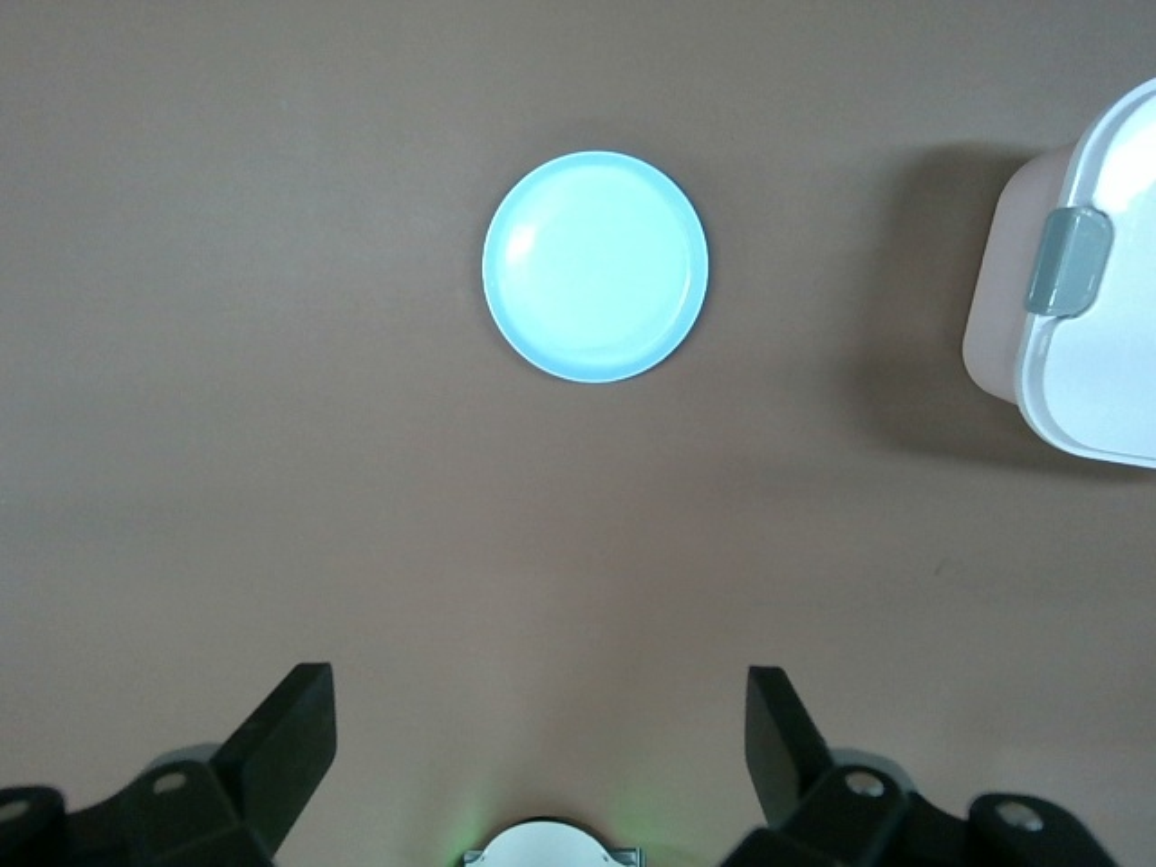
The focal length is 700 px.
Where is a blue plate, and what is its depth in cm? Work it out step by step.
Position in the image: (596, 266)
Opposite edges: (595, 152), (595, 382)
Size in pixels = 382 − 152 = 230 px
Physical size ≈ 18.5 cm
Depth = focal length × physical size / size in pixels = 700 × 18.5 / 230 = 56.3 cm
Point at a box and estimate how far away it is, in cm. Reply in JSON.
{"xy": [1093, 307], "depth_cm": 43.6}
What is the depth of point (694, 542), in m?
0.644
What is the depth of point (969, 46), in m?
0.544
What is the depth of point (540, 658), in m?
0.677
